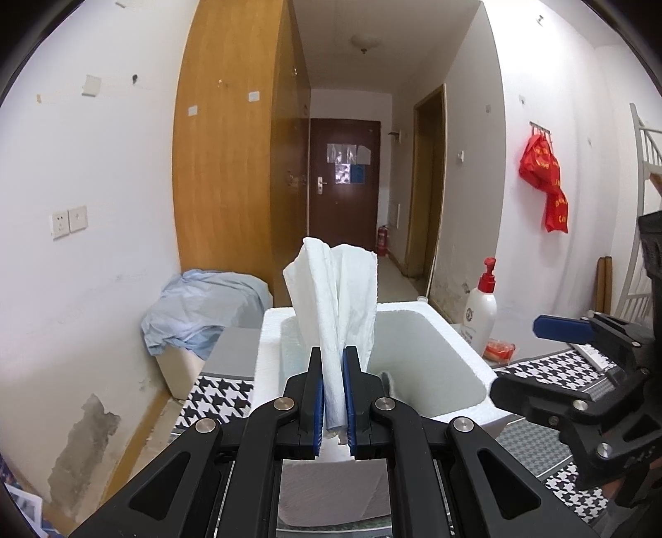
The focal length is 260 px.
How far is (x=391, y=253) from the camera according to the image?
350.1cm

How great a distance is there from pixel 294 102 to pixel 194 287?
1659 mm

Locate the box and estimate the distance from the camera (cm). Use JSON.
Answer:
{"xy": [472, 373], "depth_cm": 16.8}

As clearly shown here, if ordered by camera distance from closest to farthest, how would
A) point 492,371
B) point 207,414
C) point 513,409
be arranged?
point 513,409 < point 492,371 < point 207,414

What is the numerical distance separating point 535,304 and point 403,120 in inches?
103.42

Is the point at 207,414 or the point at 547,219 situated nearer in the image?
the point at 207,414

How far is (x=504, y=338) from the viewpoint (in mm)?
469

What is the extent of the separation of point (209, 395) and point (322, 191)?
359.8 centimetres

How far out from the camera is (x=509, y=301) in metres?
1.360

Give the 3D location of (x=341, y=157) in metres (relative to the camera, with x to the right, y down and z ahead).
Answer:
(0.124, -1.891, 3.372)

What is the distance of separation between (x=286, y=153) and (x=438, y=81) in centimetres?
156.1

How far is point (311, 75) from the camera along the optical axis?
97.09 inches

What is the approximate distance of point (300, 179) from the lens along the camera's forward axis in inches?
102.55

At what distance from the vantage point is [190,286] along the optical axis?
1221 millimetres

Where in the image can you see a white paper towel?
[335, 306]

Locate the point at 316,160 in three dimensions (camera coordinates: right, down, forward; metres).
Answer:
(-0.237, -1.846, 3.379)

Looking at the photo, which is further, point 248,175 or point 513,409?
point 248,175

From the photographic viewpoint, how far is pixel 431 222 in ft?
7.720

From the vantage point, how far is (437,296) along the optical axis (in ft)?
6.760
